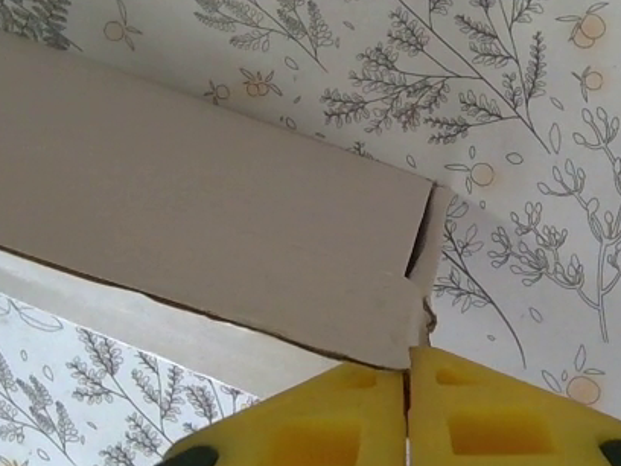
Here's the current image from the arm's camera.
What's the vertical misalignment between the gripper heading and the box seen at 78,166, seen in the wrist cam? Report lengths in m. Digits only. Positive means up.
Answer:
0.017
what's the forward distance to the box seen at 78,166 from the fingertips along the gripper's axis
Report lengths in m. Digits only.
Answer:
0.040
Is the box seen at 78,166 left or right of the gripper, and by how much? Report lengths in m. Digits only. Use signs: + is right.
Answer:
-0.067
